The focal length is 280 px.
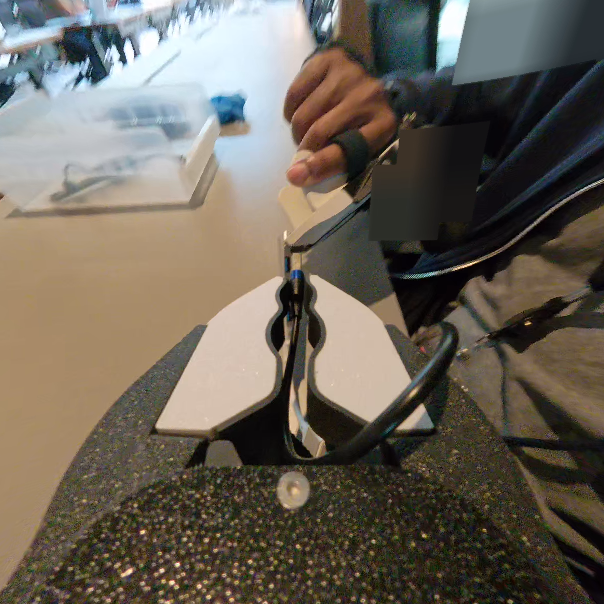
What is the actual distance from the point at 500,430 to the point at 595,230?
16.9 centimetres

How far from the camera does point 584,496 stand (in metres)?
0.184

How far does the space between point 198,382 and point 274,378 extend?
2.0cm

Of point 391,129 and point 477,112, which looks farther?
point 477,112

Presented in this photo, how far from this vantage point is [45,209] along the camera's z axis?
41.7 cm

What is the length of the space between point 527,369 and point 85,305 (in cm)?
41.3

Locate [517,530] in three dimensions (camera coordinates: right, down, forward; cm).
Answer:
(3.7, 3.9, 4.8)

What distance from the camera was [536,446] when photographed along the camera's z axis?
197mm

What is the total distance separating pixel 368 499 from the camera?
4.8 centimetres

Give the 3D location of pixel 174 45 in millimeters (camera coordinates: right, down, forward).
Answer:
(-624, -1250, 1341)

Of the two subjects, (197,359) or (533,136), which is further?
(533,136)

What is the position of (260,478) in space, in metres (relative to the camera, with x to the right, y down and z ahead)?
(-0.008, 0.032, 0.050)

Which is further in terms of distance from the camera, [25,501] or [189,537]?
[25,501]

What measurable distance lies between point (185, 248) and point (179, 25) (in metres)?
6.504

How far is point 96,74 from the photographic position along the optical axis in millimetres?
3217

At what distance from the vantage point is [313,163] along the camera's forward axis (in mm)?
197

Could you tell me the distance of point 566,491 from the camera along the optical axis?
192 mm

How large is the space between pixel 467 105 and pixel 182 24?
654.8 cm

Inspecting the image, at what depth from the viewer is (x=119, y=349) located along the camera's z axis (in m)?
0.252

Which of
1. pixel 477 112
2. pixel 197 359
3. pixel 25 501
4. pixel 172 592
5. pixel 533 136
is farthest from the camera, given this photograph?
pixel 477 112

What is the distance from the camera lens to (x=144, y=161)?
359 mm

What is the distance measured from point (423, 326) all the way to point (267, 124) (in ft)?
1.775

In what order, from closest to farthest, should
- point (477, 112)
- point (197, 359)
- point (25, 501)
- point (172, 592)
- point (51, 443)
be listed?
point (172, 592)
point (197, 359)
point (25, 501)
point (51, 443)
point (477, 112)
